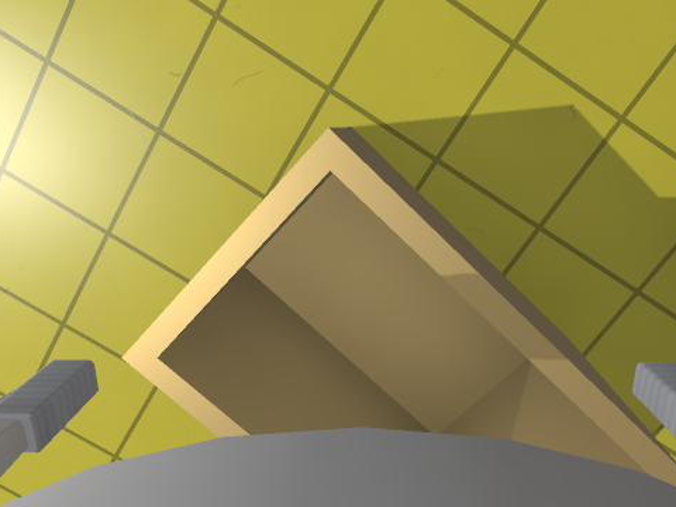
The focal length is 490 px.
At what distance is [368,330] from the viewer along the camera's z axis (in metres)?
0.203

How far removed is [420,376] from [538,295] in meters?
0.060

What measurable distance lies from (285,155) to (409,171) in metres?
0.049

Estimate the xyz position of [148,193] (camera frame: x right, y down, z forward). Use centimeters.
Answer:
(-7.7, -2.4, 20.0)

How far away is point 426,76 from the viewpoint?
17.9 cm

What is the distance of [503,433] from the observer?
178 mm

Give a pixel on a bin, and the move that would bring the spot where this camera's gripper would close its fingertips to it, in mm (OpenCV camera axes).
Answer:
(378, 327), offset (12, 7, 108)

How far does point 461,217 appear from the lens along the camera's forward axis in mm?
191

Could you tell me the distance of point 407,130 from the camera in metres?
0.184

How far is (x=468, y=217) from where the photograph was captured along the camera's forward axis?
0.191 meters

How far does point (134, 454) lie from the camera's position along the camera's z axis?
233 millimetres

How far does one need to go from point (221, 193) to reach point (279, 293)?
47 millimetres

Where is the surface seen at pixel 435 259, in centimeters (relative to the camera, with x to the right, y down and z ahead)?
(2.2, 0.1, 11.0)

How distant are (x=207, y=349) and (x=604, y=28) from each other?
0.566ft

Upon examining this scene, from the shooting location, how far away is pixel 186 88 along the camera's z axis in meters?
0.188
